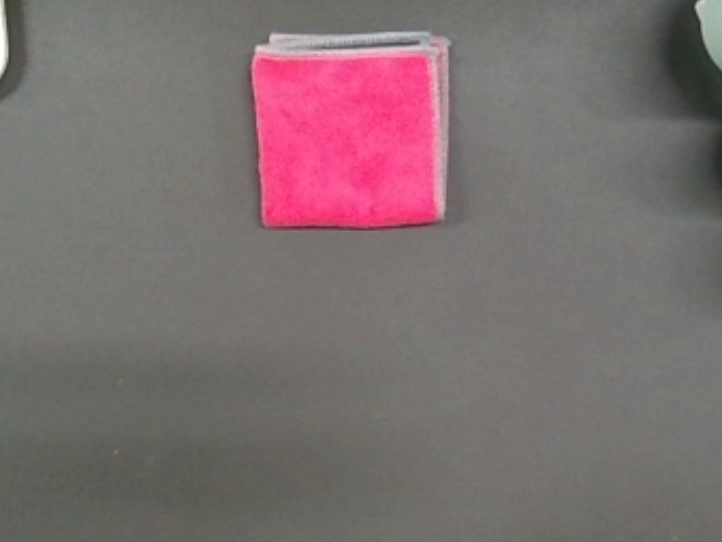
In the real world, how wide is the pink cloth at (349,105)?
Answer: Approximately 121 mm.
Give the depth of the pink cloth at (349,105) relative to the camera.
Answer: Approximately 526 mm.
